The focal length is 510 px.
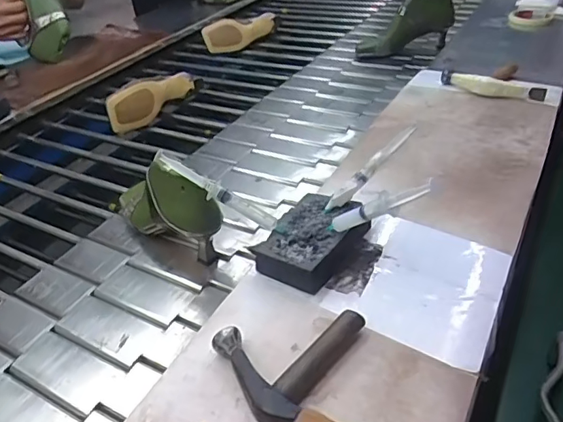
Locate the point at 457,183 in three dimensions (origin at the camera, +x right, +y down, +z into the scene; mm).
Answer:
(229, -35, 668)

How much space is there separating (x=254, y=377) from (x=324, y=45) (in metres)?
1.082

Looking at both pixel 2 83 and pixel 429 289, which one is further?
pixel 2 83

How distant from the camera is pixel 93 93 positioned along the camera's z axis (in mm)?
1211

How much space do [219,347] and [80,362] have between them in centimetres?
19.2

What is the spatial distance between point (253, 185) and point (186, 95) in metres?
0.351

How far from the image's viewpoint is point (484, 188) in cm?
66.0

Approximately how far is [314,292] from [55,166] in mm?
601

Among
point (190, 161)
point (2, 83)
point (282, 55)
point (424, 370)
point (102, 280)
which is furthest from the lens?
point (282, 55)

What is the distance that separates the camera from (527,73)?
947mm

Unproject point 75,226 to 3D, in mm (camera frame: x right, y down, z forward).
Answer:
(-449, 33, 1095)

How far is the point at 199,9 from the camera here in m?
1.750

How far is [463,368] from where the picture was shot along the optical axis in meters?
0.453

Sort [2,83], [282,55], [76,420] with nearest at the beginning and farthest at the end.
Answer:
1. [76,420]
2. [2,83]
3. [282,55]

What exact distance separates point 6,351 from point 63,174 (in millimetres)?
398

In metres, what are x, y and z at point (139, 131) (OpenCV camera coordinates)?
(-0.280, -0.156, 0.993)

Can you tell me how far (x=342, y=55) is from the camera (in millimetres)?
1266

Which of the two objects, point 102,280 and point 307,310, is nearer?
point 307,310

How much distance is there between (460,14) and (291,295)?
1.259m

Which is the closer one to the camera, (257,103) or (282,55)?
(257,103)

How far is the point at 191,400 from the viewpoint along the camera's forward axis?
1.426ft

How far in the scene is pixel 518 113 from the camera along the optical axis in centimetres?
81.1

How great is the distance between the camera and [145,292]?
0.628 metres
